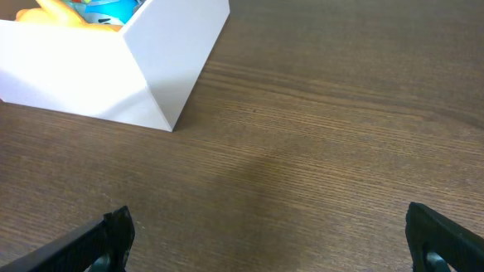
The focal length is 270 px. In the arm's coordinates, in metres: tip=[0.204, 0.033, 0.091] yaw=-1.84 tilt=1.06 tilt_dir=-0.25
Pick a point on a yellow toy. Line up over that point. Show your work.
Yellow toy: at (55, 14)
Where the gripper would land: (265, 265)
Gap right in the image ≈ -0.185 m
Gap up in the image ≈ 0.185 m
Image right, in the arm's axes = (cos(yaw), sin(yaw)) = (cos(-1.84), sin(-1.84)) = (-0.266, -0.964)
Image up, in the arm's axes = (-sin(yaw), cos(yaw)) = (0.964, -0.266)
Move = gap right × image right + gap up × image up = -0.185 × (-0.266, -0.964) + 0.185 × (0.964, -0.266) = (0.228, 0.129) m
Goal = tip + move = (0.204, 0.033) + (0.228, 0.129) = (0.432, 0.162) m
Length of the move = √(0.228² + 0.129²) = 0.262 m
Lined up before moving (within 0.02 m)? 0.262 ≥ 0.02, so no
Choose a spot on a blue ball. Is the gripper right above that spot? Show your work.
Blue ball: at (110, 7)
Where the gripper would land: (265, 265)
Gap right in the image ≈ -0.154 m
Gap up in the image ≈ 0.220 m
Image right, in the arm's axes = (cos(yaw), sin(yaw)) = (cos(-1.84), sin(-1.84)) = (-0.266, -0.964)
Image up, in the arm's axes = (-sin(yaw), cos(yaw)) = (0.964, -0.266)
Move = gap right × image right + gap up × image up = -0.154 × (-0.266, -0.964) + 0.220 × (0.964, -0.266) = (0.253, 0.090) m
Goal = tip + move = (0.204, 0.033) + (0.253, 0.090) = (0.457, 0.123) m
Length of the move = √(0.253² + 0.090²) = 0.269 m
Lined up (within 0.02 m)? 0.269 ≥ 0.02, so no
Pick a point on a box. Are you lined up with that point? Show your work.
Box: at (107, 75)
Where the gripper would land: (265, 265)
Gap right in the image ≈ -0.116 m
Gap up in the image ≈ 0.114 m
Image right, in the arm's axes = (cos(yaw), sin(yaw)) = (cos(-1.84), sin(-1.84)) = (-0.266, -0.964)
Image up, in the arm's axes = (-sin(yaw), cos(yaw)) = (0.964, -0.266)
Move = gap right × image right + gap up × image up = -0.116 × (-0.266, -0.964) + 0.114 × (0.964, -0.266) = (0.141, 0.082) m
Goal = tip + move = (0.204, 0.033) + (0.141, 0.082) = (0.345, 0.115) m
Length of the move = √(0.141² + 0.082²) = 0.163 m
Lined up (within 0.02 m)? 0.163 ≥ 0.02, so no
